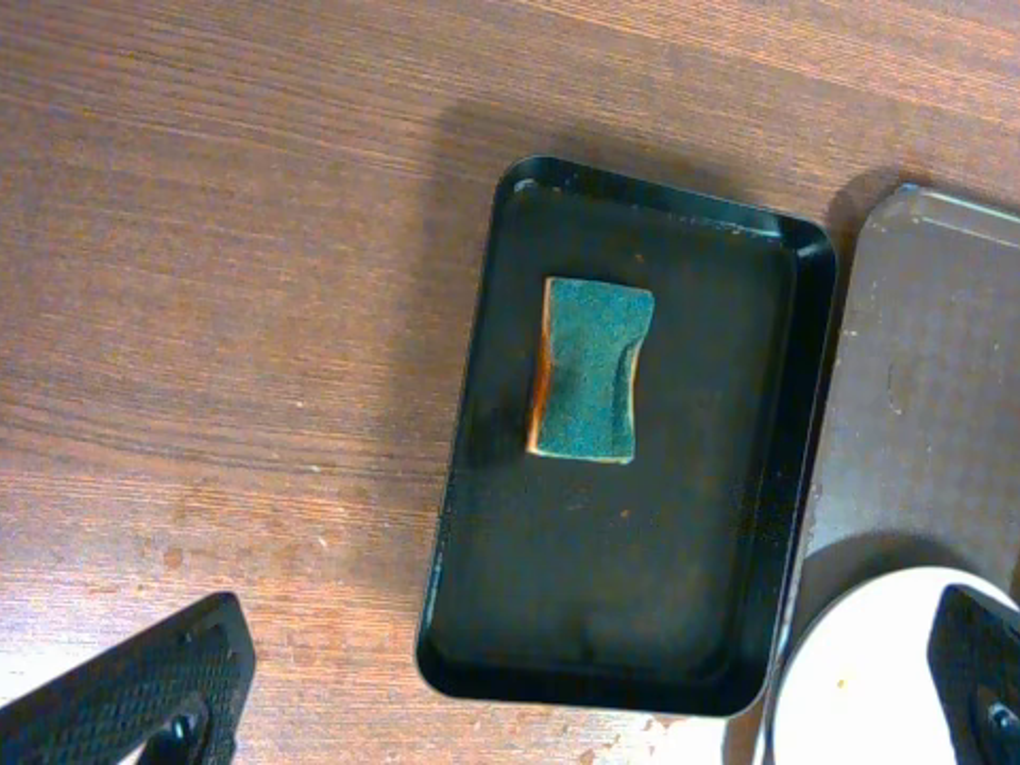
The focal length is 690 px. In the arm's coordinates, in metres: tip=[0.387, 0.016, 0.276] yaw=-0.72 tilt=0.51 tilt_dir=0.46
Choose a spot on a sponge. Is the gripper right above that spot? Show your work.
Sponge: at (596, 311)
Spot straight below the gripper: (484, 449)
Error right in the picture ≈ 0.054 m
Error up in the picture ≈ 0.074 m
Picture right, in the arm's axes = (cos(yaw), sin(yaw)) = (cos(-0.72), sin(-0.72)) = (0.752, -0.659)
Picture up, in the arm's axes = (-sin(yaw), cos(yaw)) = (0.659, 0.752)
Move = error right * picture right + error up * picture up = 0.054 * (0.752, -0.659) + 0.074 * (0.659, 0.752) = (0.089, 0.020) m
New position = tip + move = (0.387, 0.016) + (0.089, 0.020) = (0.476, 0.036) m
Length of the move = sqrt(0.089^2 + 0.020^2) = 0.091 m
Lined up (within 0.02 m)? 0.091 >= 0.02, so no
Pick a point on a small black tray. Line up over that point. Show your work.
Small black tray: at (615, 564)
Spot straight below the gripper: (484, 449)
Error right in the picture ≈ 0.074 m
Error up in the picture ≈ -0.065 m
Picture right, in the arm's axes = (cos(yaw), sin(yaw)) = (cos(-0.72), sin(-0.72)) = (0.752, -0.659)
Picture up, in the arm's axes = (-sin(yaw), cos(yaw)) = (0.659, 0.752)
Move = error right * picture right + error up * picture up = 0.074 * (0.752, -0.659) + (-0.065) * (0.659, 0.752) = (0.013, -0.098) m
New position = tip + move = (0.387, 0.016) + (0.013, -0.098) = (0.400, -0.082) m
Length of the move = sqrt(0.013^2 + (-0.098)^2) = 0.099 m
Lined up before moving (within 0.02 m)? 0.099 >= 0.02, so no
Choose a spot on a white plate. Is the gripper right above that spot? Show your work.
White plate: at (859, 710)
Spot straight below the gripper: (484, 449)
Error right in the picture ≈ 0.234 m
Error up in the picture ≈ -0.165 m
Picture right, in the arm's axes = (cos(yaw), sin(yaw)) = (cos(-0.72), sin(-0.72)) = (0.752, -0.659)
Picture up, in the arm's axes = (-sin(yaw), cos(yaw)) = (0.659, 0.752)
Move = error right * picture right + error up * picture up = 0.234 * (0.752, -0.659) + (-0.165) * (0.659, 0.752) = (0.067, -0.278) m
New position = tip + move = (0.387, 0.016) + (0.067, -0.278) = (0.454, -0.262) m
Length of the move = sqrt(0.067^2 + (-0.278)^2) = 0.286 m
Lined up (within 0.02 m)? 0.286 >= 0.02, so no
